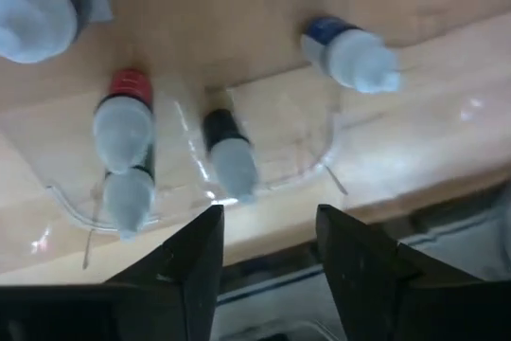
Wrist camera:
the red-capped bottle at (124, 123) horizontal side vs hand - left
